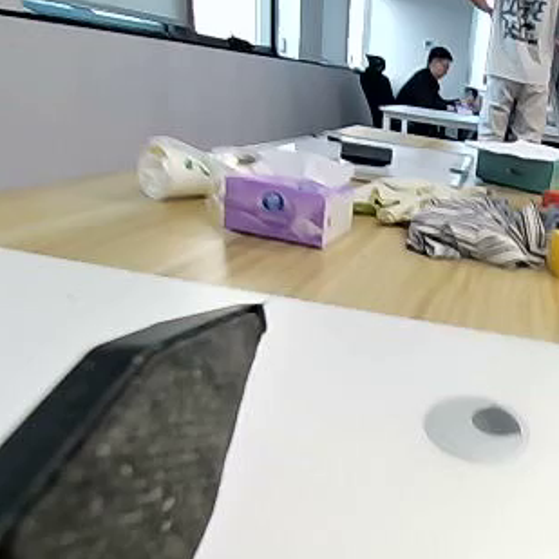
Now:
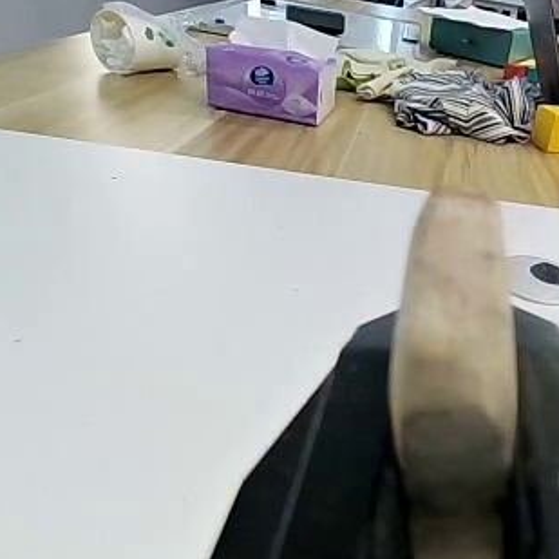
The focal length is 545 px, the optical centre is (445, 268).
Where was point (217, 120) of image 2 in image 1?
[225, 241]
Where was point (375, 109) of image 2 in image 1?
[392, 232]
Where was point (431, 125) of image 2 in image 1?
[439, 249]
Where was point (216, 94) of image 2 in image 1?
[231, 218]
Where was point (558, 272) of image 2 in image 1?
[506, 420]
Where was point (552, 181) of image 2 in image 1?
[555, 309]
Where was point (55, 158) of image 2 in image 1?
[33, 275]
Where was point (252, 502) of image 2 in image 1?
on the gripper
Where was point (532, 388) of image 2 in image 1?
on the gripper
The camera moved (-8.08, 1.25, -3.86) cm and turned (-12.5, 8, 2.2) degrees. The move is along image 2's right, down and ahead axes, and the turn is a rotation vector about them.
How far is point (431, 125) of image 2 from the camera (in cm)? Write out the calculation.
Match in image 1: (439, 249)
Lens distortion: small
With the camera's turn undone = (439, 249) rotated by (12.5, -8, -2.2) degrees = (357, 128)
Disparity in x = 357 - 431 = -74 px
Pixels from centre = 357 - 445 = -88 px
Depth = (focal length * move right - pixels from centre * move ahead) / disparity = (545 * (-8.08) - (-88) * (-3.86)) / (-74) = (-4403.6 - 339.68) / (-74) = -4743.28 / (-74) = 64.1 cm
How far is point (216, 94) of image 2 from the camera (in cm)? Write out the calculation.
Match in image 1: (231, 218)
Lens distortion: small
With the camera's turn undone = (231, 218) rotated by (12.5, -8, -2.2) degrees = (120, 96)
Disparity in x = 120 - 216 = -96 px
Pixels from centre = 120 - 445 = -325 px
Depth = (focal length * move right - pixels from centre * move ahead) / disparity = (545 * (-8.08) - (-325) * (-3.86)) / (-96) = (-4403.6 - 1254.5) / (-96) = -5658.1 / (-96) = 58.9 cm
